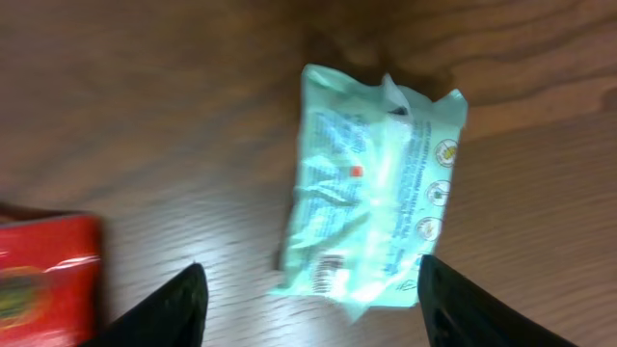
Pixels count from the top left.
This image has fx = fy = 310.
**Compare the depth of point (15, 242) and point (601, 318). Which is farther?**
point (601, 318)

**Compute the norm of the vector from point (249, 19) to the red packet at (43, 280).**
approximately 16.4cm

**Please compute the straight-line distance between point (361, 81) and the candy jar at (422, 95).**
This photo doesn't show any candy jar.

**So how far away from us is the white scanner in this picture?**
I can't spot any white scanner.

